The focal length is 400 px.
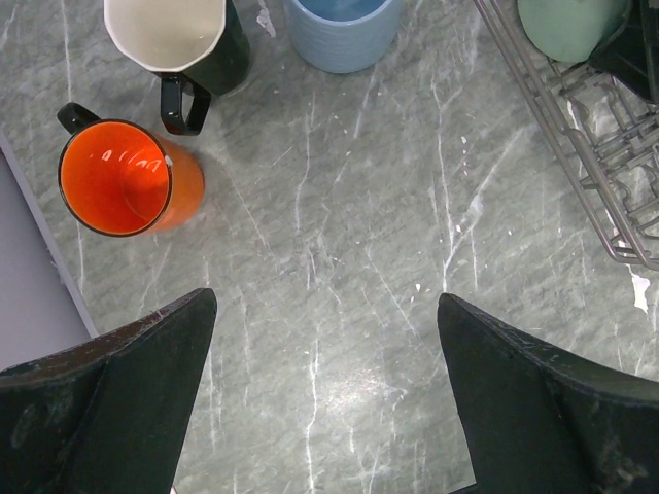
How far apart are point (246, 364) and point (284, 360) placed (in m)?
0.038

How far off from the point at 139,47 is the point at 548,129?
345mm

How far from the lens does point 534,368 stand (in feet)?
0.275

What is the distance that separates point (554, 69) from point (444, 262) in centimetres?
20.3

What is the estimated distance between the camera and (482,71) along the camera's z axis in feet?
1.210

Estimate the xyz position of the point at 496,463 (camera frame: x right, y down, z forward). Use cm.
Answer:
(4.3, 5.5, 10.2)

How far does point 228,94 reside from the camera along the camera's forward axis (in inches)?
14.85

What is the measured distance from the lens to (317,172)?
38.2cm

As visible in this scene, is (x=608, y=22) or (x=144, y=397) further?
(x=608, y=22)

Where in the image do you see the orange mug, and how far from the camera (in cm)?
(114, 178), 36.5 cm

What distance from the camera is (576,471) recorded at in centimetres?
7.1

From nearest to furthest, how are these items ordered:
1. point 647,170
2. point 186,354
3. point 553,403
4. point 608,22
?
point 553,403 → point 186,354 → point 608,22 → point 647,170

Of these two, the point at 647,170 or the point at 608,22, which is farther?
the point at 647,170

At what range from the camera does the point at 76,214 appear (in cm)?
30.4

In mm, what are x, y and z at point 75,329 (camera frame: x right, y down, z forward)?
(-264, 84, 417)

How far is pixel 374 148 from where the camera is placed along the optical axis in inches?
14.88

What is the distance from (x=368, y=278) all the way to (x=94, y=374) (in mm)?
323

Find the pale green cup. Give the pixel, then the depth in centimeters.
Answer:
(573, 26), 33.0 centimeters

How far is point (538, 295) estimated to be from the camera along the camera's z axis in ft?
1.264
